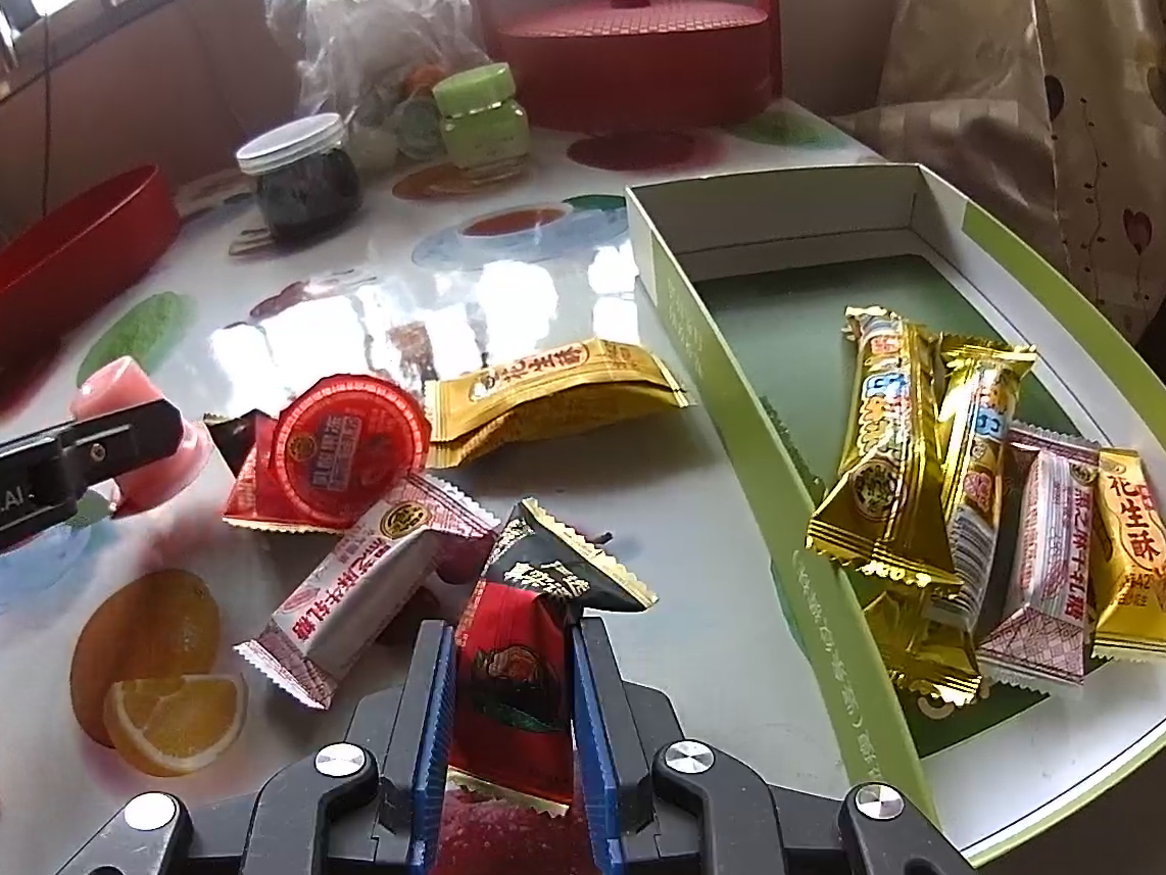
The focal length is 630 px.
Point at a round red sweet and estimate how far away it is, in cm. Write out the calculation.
Position in the image: (355, 432)
Endpoints: (285, 494), (406, 392)
Span in pixels = √((406 - 285)² + (494 - 392)²) = 158 px
True span ≈ 4.5 cm
Depth = focal length · true span / span in pixels = 630 · 4.5 / 158 = 17.9 cm
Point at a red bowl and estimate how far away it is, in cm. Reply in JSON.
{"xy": [73, 261], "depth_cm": 33.5}
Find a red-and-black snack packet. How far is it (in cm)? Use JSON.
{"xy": [543, 575], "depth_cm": 12.1}
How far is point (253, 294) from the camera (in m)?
0.311
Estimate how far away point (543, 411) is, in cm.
18.6
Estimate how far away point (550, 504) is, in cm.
18.0
